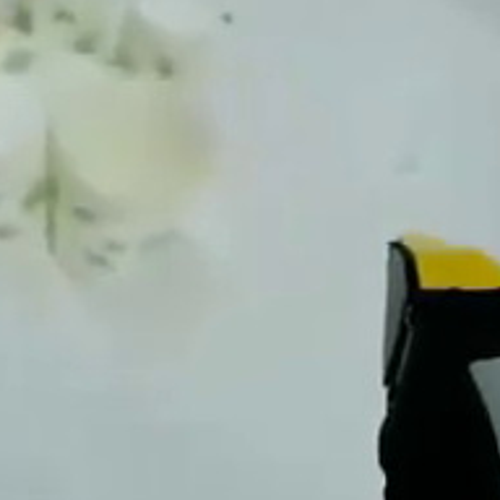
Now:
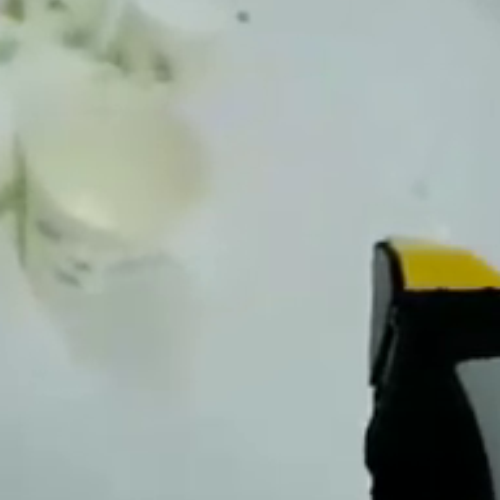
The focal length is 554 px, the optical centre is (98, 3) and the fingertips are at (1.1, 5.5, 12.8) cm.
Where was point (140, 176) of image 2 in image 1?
[160, 160]
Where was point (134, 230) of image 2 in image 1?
[159, 206]
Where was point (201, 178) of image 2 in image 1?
[208, 160]
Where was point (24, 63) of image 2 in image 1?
[41, 70]
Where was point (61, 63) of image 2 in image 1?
[74, 68]
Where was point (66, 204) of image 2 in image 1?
[98, 189]
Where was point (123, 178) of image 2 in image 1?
[146, 162]
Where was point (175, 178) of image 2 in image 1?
[184, 161]
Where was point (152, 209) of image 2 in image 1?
[165, 192]
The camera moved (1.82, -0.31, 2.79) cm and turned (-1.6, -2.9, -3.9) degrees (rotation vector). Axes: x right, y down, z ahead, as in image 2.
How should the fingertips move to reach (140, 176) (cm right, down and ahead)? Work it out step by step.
Same point in image 1: (160, 160)
Lens distortion: small
Corrected for the turn = (160, 160) rotated by (1.6, 2.9, 3.9) degrees = (178, 149)
Parallax in x = 178 − 140 = 38 px
Pixels from centre = 178 − 98 = 80 px
Depth = (focal length × move right − pixels from centre × move ahead) / parallax = (554 × 1.82 − 80 × 2.79) / 38 = (1008.28 − 223.2) / 38 = 785.08 / 38 = 20.7 cm
Right of the camera ≈ 1.6 cm
Down from the camera ≈ 6.7 cm
From the fingertips = (right, down, depth) − fingertips = (1.6, 6.7, 20.7) − (1.1, 5.5, 12.8) = (0.5, 1.2, 7.9) cm
Between the fingers? no
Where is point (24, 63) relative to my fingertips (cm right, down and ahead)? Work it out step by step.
Same point in image 1: (41, 70)
Lens distortion: small
Corrected for the turn = (41, 70) rotated by (1.6, 2.9, 3.9) degrees = (65, 51)
Parallax in x = 65 − 24 = 41 px
Pixels from centre = 65 − 98 = -33 px
Depth = (focal length × move right − pixels from centre × move ahead) / parallax = (554 × 1.82 − (-33) × 2.79) / 41 = (1008.28 − (-92.07)) / 41 = 1100.35 / 41 = 26.8 cm
Right of the camera = (x − centre x) × depth / focal length = (24 − 98) × 26.8 / 554 = -3.6 cm
Down from the camera = (y − centre y) × depth / focal length = (63 − 3) × 26.8 / 554 = 2.9 cm
From the fingertips = (right, down, depth) − fingertips = (-3.6, 2.9, 26.8) − (1.1, 5.5, 12.8) = (-4.7, -2.6, 14.0) cm
Between the fingers? no
